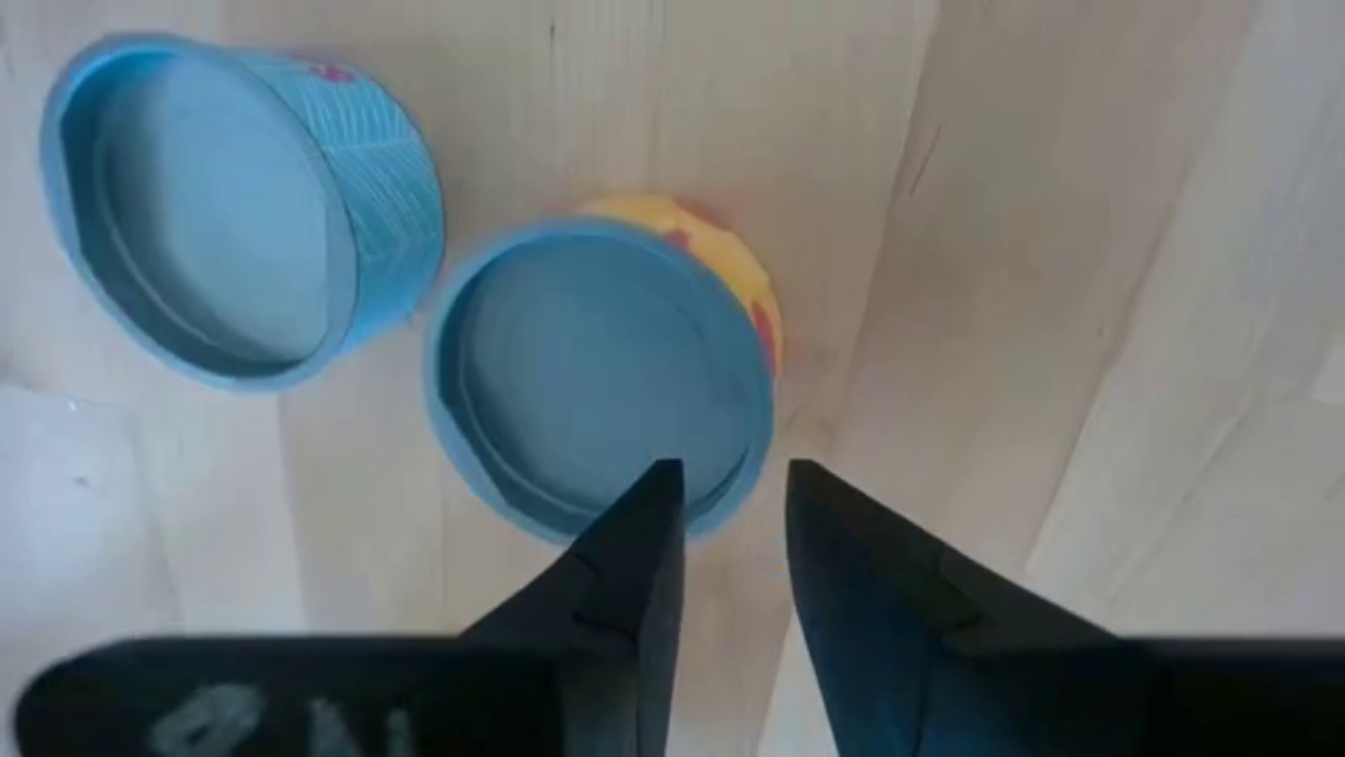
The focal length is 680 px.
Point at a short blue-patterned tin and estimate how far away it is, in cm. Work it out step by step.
Location: (240, 167)
Opposite edges: (213, 383), (263, 52)
Size in pixels = sqrt((263 - 213)^2 + (383 - 52)^2) = 335 px
Actual size: about 6.4 cm
Depth = focal length * actual size / size in pixels = 680 * 6.4 / 335 = 13.0 cm
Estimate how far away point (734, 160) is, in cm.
13.1
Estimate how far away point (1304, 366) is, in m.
0.122
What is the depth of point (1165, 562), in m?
0.141
